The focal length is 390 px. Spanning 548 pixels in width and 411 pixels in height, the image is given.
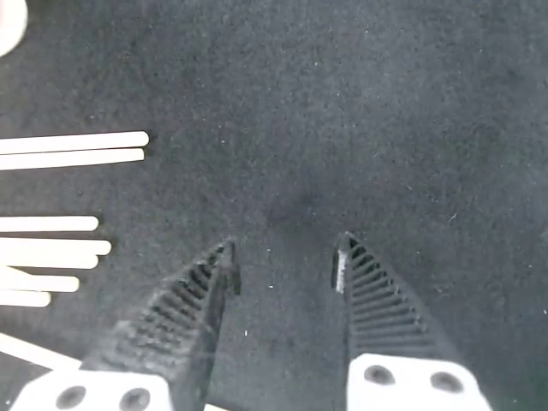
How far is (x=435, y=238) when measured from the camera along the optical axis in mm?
166

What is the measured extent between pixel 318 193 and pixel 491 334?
0.315 feet

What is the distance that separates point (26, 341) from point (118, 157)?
86mm

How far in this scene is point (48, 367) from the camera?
162 mm

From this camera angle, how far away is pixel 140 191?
162mm

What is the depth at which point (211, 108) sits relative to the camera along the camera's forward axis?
0.532 feet

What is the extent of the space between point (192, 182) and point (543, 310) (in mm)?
160

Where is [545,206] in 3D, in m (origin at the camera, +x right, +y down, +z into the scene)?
(0.118, 0.003, 0.166)

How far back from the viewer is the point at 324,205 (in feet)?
0.540

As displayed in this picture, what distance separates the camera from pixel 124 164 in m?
0.162

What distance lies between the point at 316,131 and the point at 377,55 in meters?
0.040

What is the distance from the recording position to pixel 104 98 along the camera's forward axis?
0.529 ft

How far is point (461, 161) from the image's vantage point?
0.543 ft

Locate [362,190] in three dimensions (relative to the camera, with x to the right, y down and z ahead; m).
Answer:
(0.040, -0.004, 0.165)

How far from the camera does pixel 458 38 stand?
0.535 feet

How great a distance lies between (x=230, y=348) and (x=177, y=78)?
0.115m

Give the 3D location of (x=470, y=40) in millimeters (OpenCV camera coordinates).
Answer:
(84, -67, 163)

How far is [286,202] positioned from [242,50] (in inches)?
2.59
